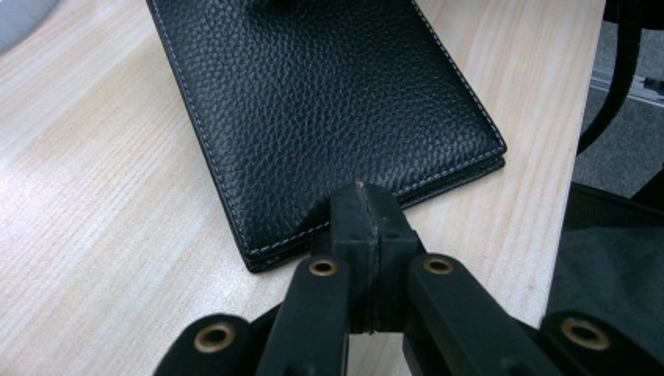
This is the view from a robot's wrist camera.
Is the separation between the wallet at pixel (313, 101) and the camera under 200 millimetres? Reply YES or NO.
YES
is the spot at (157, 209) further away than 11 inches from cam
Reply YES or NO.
NO
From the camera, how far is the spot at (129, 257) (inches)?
4.5 inches
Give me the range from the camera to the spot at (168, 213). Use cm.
12.4 centimetres
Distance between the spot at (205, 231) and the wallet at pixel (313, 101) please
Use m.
0.059 metres
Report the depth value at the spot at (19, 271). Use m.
0.113 metres
